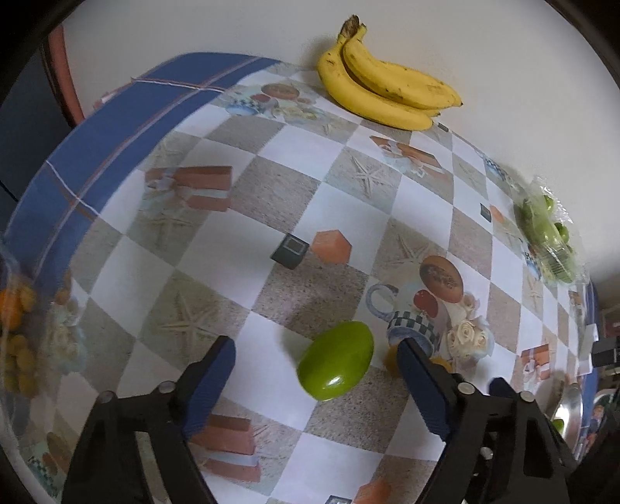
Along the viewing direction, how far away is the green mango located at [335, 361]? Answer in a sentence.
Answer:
Seen from the camera, the green mango located at [335, 361] lies at a depth of 122 millimeters.
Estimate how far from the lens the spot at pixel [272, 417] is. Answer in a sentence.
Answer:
The distance between the lens and the spot at pixel [272, 417] is 134 millimeters.
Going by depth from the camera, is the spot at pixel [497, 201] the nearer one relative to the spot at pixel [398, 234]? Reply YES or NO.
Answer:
NO
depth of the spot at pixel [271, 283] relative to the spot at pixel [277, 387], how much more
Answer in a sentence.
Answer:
The difference in camera distance, the spot at pixel [271, 283] minus the spot at pixel [277, 387], is 22 millimeters.
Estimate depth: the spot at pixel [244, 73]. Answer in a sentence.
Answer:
The z-distance from the camera to the spot at pixel [244, 73] is 256 millimeters.
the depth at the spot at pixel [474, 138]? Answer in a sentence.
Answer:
The photo places the spot at pixel [474, 138] at a depth of 287 millimeters.
